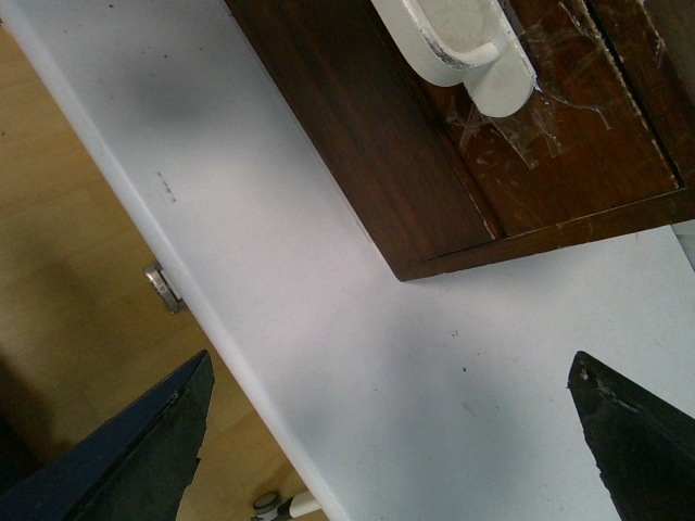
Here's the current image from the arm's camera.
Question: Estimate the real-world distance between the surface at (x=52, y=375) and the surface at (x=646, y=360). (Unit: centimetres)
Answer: Approximately 98.3 cm

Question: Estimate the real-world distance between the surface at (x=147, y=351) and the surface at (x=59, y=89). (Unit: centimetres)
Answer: Approximately 78.0 cm

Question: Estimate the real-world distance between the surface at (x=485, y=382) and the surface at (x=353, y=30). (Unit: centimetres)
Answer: Approximately 26.5 cm

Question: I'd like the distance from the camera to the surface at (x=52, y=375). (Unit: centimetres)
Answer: Approximately 84.6 cm

